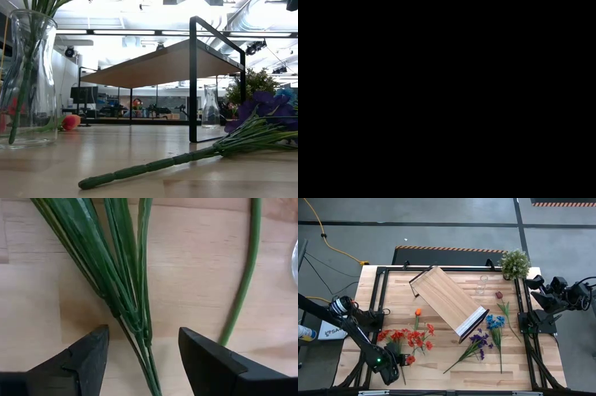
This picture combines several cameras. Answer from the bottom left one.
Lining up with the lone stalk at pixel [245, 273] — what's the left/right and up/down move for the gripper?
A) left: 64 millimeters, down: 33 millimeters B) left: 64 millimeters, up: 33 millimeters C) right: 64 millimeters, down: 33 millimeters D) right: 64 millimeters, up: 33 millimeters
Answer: D) right: 64 millimeters, up: 33 millimeters
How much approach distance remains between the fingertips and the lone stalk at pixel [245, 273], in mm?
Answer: 21 millimeters.
